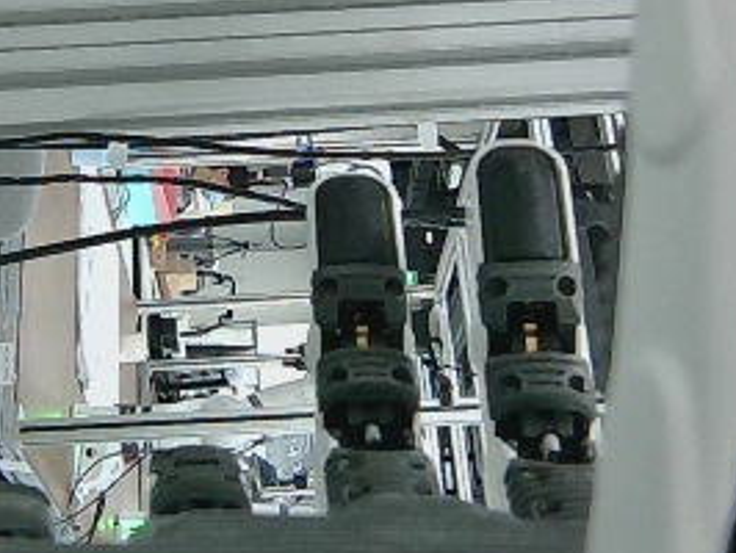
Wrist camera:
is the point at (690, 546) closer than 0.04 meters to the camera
Nope.
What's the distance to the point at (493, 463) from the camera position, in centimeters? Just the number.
22.3
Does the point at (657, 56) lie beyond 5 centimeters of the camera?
Yep.
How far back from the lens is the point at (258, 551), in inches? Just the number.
4.4
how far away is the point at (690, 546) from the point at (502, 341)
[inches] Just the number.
5.2
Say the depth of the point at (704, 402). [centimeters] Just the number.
9.0
